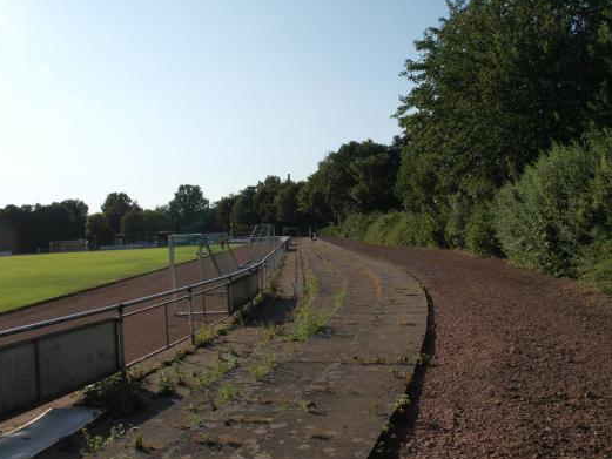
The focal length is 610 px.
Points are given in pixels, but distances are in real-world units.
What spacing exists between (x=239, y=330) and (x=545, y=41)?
44.1 ft

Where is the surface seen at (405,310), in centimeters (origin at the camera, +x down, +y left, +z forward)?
(146, -179, 1112)

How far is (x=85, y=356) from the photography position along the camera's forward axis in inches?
255

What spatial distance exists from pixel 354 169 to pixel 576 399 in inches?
2400

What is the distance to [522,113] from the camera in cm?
1949

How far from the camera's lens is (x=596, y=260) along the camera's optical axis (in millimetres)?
12225

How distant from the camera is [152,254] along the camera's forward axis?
59.8 m

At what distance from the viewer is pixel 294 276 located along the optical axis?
913 inches

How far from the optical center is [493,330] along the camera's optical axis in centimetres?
880

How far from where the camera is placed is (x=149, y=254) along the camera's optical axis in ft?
197

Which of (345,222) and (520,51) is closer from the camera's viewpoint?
(520,51)

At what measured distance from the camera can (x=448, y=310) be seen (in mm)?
11044

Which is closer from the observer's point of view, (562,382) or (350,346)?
(562,382)

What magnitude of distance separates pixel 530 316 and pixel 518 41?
11.5m

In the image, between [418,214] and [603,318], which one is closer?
[603,318]

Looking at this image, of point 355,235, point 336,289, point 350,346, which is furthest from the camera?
point 355,235

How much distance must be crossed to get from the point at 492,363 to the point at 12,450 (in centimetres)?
484

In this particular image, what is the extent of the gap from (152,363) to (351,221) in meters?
59.6

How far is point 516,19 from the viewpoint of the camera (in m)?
19.2

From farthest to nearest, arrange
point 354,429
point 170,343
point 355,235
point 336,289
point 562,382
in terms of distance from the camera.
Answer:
point 355,235 → point 336,289 → point 170,343 → point 562,382 → point 354,429

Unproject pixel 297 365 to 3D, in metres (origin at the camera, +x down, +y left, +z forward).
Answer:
(1.59, 0.10, 7.18)

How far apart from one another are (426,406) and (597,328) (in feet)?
14.1

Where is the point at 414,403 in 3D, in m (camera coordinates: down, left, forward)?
(1.56, -0.97, 5.57)
